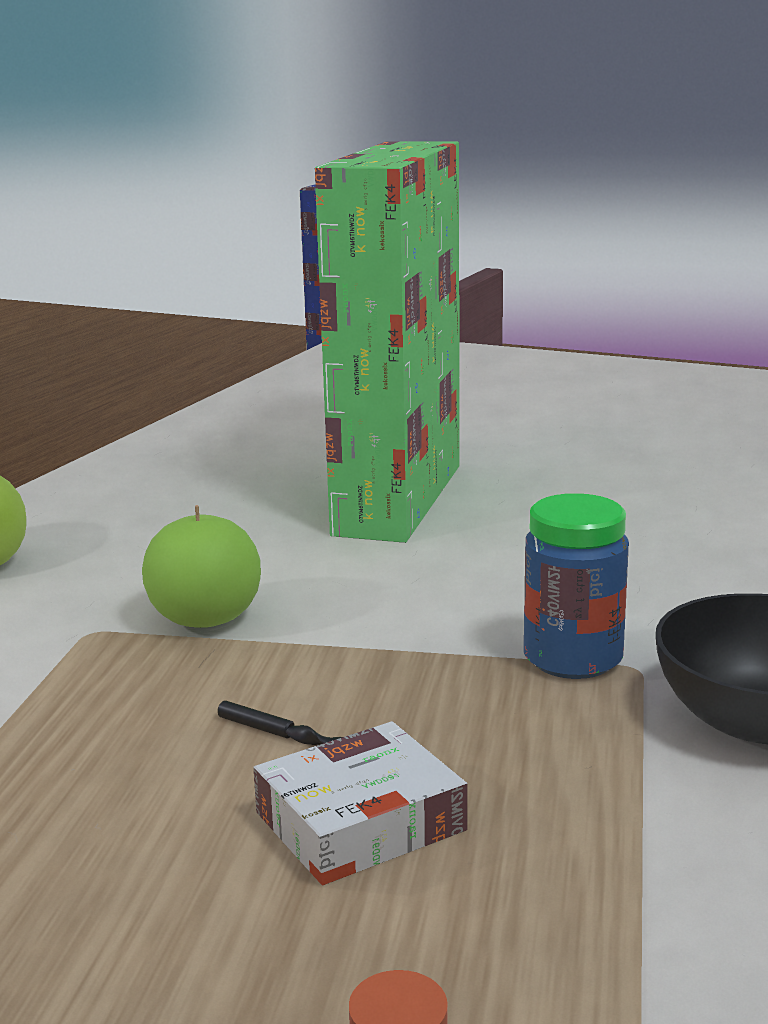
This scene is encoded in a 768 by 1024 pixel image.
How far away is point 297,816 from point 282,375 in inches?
35.28

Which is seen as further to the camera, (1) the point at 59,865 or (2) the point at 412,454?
(2) the point at 412,454

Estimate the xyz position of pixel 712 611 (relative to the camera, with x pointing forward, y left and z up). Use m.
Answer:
(0.774, -0.194, -0.059)

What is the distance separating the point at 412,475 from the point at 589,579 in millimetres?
266

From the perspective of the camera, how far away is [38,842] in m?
0.641

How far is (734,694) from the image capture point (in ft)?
2.204

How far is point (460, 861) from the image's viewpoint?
619 millimetres

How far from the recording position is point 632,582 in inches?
35.98

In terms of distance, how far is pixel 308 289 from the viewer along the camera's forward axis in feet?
7.834

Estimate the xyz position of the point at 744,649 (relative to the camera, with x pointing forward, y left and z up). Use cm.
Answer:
(77.5, -21.4, -8.2)

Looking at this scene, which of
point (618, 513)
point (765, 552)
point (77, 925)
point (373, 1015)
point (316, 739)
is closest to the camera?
point (373, 1015)

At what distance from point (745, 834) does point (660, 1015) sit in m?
0.137

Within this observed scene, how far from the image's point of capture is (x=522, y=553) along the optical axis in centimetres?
96.7

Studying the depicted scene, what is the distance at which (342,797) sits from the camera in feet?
2.037

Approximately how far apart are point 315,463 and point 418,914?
0.632 metres

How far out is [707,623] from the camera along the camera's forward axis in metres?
0.773

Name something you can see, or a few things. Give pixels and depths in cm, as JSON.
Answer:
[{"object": "jar", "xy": [575, 585], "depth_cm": 75.5}]

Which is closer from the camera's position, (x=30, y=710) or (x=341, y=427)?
(x=30, y=710)
